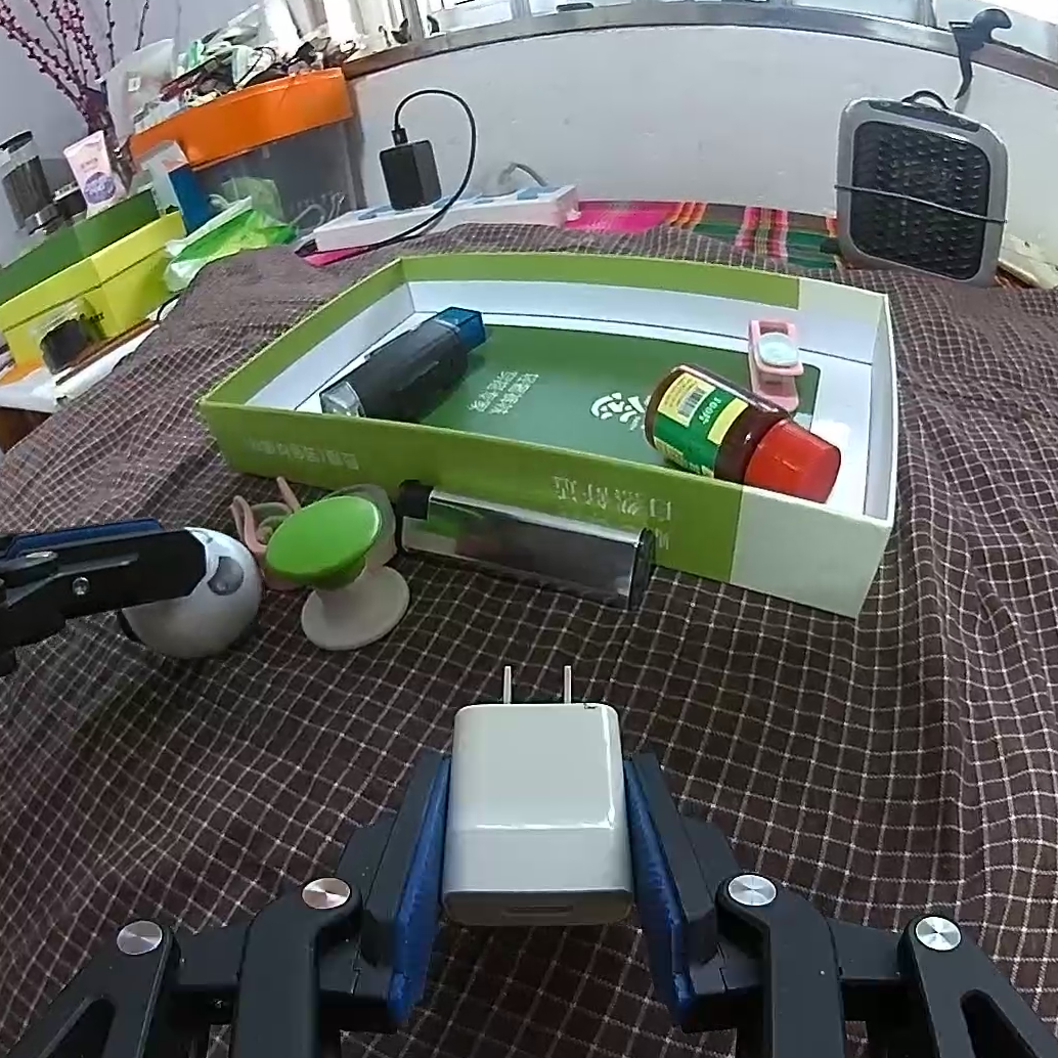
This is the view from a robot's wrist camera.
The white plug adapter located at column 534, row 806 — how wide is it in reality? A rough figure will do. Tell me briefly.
Close to 3cm.
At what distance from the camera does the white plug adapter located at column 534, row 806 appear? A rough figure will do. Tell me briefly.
That's 10cm.
